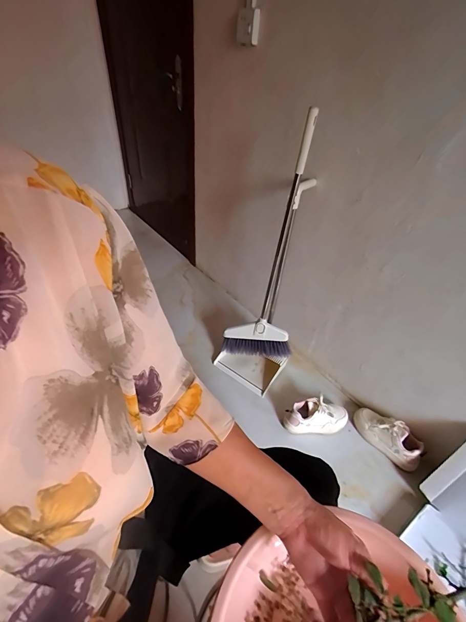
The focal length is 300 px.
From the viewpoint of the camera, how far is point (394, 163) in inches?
30.21

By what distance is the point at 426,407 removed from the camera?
3.192 feet

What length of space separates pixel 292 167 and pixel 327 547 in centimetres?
105.4

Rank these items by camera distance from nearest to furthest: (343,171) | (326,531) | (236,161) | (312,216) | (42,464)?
(42,464) → (326,531) → (343,171) → (312,216) → (236,161)

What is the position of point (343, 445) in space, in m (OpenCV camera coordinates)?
(0.423, 0.512, 1.137)

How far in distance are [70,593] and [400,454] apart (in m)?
1.068

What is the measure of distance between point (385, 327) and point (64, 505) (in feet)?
3.449

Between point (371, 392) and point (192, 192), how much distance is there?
132.2cm

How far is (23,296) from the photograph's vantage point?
180 mm

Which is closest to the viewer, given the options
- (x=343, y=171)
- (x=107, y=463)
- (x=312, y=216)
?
(x=107, y=463)

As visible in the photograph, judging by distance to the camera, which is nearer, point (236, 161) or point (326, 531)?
point (326, 531)

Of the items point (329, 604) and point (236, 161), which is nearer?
point (329, 604)

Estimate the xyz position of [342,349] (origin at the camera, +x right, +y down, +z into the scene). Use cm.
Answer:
(44.1, 15.6, 120.3)

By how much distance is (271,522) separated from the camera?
14.11 inches

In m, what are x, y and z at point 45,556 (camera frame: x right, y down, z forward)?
(-0.127, 0.166, 0.202)

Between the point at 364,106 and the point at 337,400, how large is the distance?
1003mm

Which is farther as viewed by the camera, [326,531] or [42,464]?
[326,531]

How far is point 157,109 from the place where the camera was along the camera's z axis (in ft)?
4.819

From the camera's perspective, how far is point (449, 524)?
0.882 meters

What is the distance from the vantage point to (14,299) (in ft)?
0.587

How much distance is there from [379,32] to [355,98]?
0.207m

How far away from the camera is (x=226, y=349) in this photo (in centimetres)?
133.8

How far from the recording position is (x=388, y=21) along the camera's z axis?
0.498 m
